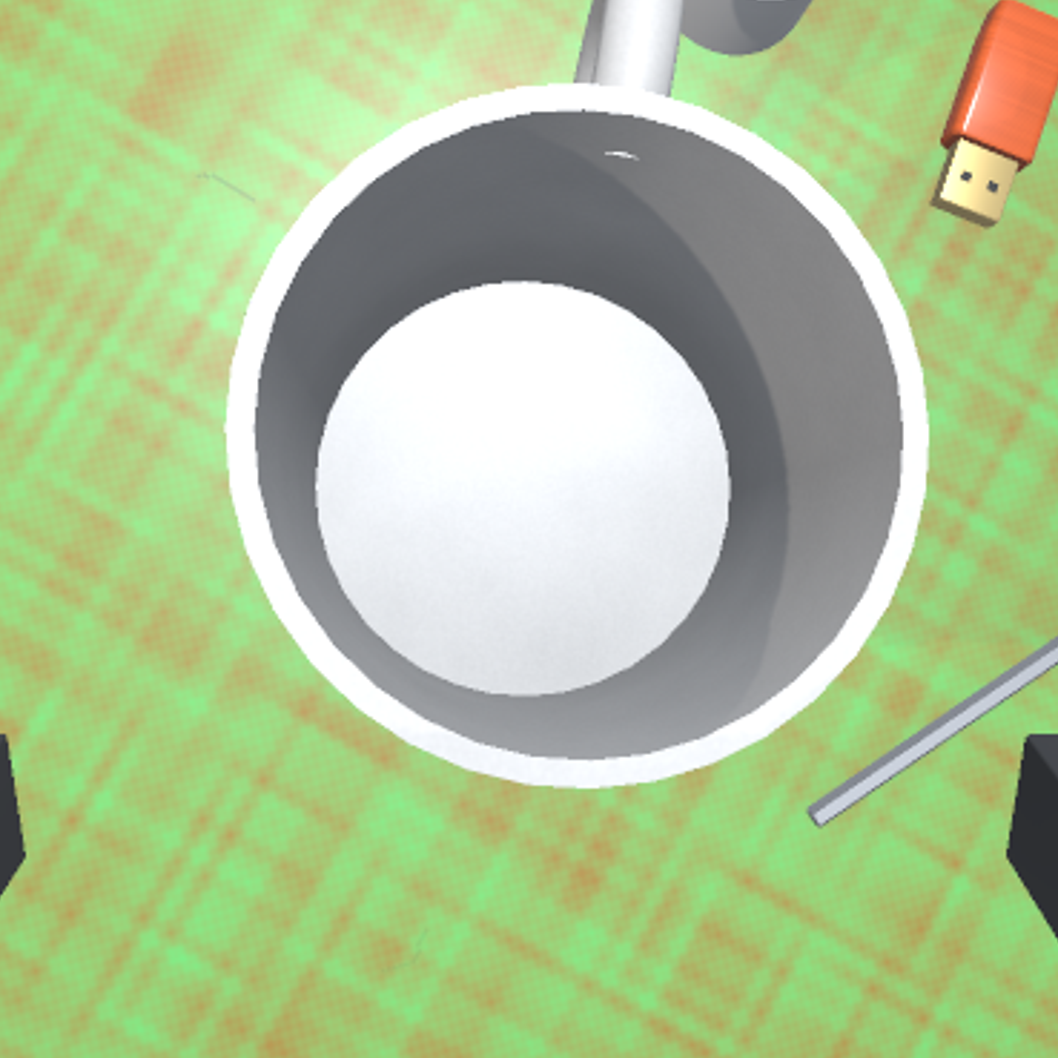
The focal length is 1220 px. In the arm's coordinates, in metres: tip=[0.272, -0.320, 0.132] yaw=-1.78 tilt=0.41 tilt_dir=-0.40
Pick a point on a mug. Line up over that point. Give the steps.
Mug: pixel (580, 420)
Where the gripper would land: (483, 719)
Offset right in the picture: about 0.016 m
Offset up in the picture: about 0.053 m
Picture right, in the arm's axes = (cos(yaw), sin(yaw)) = (cos(-1.78), sin(-1.78)) = (-0.208, -0.978)
Picture up, in the arm's axes = (-sin(yaw), cos(yaw)) = (0.978, -0.208)
Move = offset right * picture right + offset up * picture up = 0.016 * (-0.208, -0.978) + 0.053 * (0.978, -0.208) = (0.049, -0.027) m
Goal = tip + move = (0.272, -0.320) + (0.049, -0.027) = (0.321, -0.347) m
Distance to move = sqrt(0.049^2 + (-0.027)^2) = 0.056 m
Already lined up (within 0.02 m)? 0.056 >= 0.02, so no
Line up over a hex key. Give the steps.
Hex key: pixel (1036, 660)
Where the gripper would land: (483, 719)
Offset right in the picture: about 0.099 m
Offset up in the picture: about 0.010 m
Picture right, in the arm's axes = (cos(yaw), sin(yaw)) = (cos(-1.78), sin(-1.78)) = (-0.208, -0.978)
Picture up, in the arm's axes = (-sin(yaw), cos(yaw)) = (0.978, -0.208)
Move = offset right * picture right + offset up * picture up = 0.099 * (-0.208, -0.978) + 0.010 * (0.978, -0.208) = (-0.011, -0.099) m
Goal = tip + move = (0.272, -0.320) + (-0.011, -0.099) = (0.261, -0.419) m
Distance to move = sqrt((-0.011)^2 + (-0.099)^2) = 0.100 m
Already lined up (within 0.02 m)? 0.100 >= 0.02, so no
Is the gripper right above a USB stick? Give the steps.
USB stick: pixel (999, 110)
Where the gripper would land: (483, 719)
Offset right in the picture: about 0.092 m
Offset up in the picture: about 0.110 m
Picture right, in the arm's axes = (cos(yaw), sin(yaw)) = (cos(-1.78), sin(-1.78)) = (-0.208, -0.978)
Picture up, in the arm's axes = (-sin(yaw), cos(yaw)) = (0.978, -0.208)
Move = offset right * picture right + offset up * picture up = 0.092 * (-0.208, -0.978) + 0.110 * (0.978, -0.208) = (0.088, -0.113) m
Goal = tip + move = (0.272, -0.320) + (0.088, -0.113) = (0.360, -0.433) m
Distance to move = sqrt(0.088^2 + (-0.113)^2) = 0.143 m
Lined up (within 0.02 m)? 0.143 >= 0.02, so no
